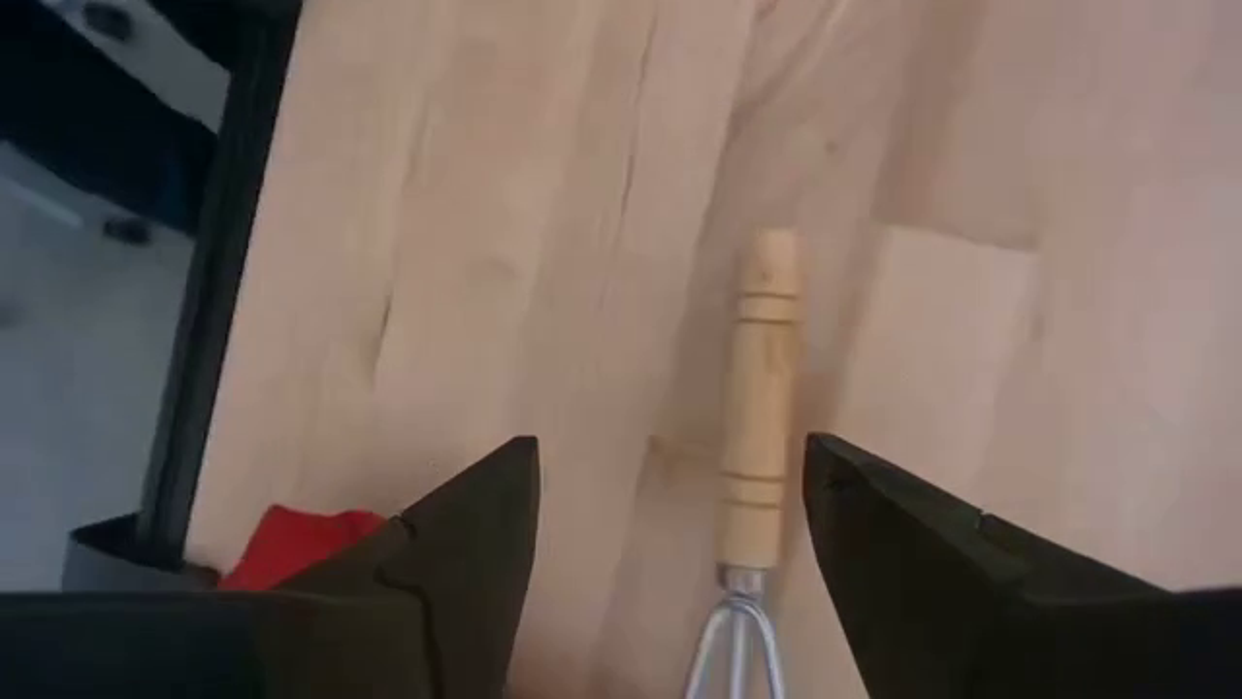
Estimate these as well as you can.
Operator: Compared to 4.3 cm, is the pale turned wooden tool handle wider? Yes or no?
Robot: No
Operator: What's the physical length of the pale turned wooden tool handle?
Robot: End to end, the pale turned wooden tool handle spans about 9.2 cm.
